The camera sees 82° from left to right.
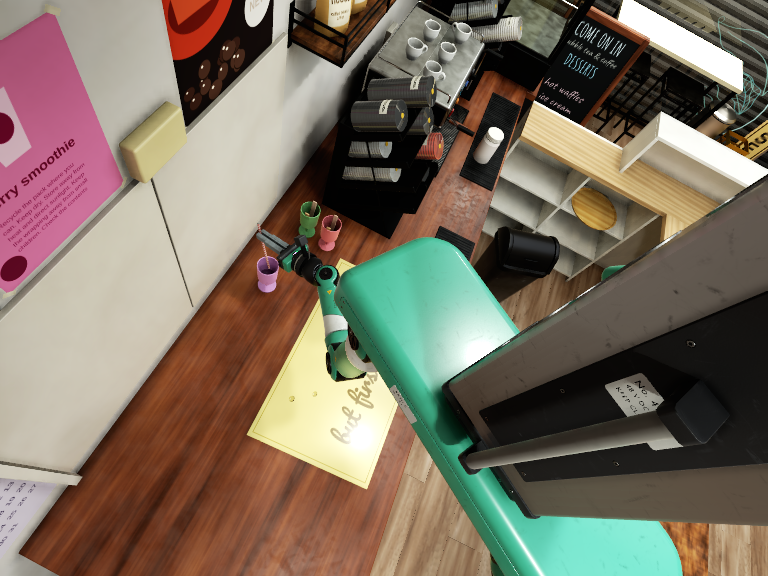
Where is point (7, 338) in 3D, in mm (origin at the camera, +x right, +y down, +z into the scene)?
(-545, 73, 637)

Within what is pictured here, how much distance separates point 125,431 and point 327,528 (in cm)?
60.5

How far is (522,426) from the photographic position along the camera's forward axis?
372 millimetres

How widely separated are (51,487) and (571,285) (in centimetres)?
287.6

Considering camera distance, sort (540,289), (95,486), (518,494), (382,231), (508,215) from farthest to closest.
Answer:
1. (540,289)
2. (508,215)
3. (382,231)
4. (95,486)
5. (518,494)

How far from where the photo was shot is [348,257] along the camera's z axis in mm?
1589

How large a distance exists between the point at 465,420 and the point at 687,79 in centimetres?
402.7

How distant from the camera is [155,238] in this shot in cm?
89.3

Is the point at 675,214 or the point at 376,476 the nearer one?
the point at 376,476

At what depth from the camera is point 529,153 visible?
262.2 cm

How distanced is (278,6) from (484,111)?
1.42 meters

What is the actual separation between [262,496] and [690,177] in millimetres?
2560

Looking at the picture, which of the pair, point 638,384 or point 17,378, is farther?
point 17,378

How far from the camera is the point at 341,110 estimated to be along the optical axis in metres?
1.84

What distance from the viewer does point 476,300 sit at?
0.57 meters

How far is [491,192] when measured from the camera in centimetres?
191.1

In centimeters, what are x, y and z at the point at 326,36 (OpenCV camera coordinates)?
(-13.2, -57.5, 100.6)

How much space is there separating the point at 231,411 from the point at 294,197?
0.79m

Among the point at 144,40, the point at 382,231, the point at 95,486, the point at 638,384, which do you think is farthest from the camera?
the point at 382,231

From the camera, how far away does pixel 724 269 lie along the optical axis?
0.20 m

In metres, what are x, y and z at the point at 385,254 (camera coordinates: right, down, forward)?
(0.002, -0.044, 0.574)

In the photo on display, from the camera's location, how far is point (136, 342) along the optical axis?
1.05 m

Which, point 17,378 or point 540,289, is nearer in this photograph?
point 17,378
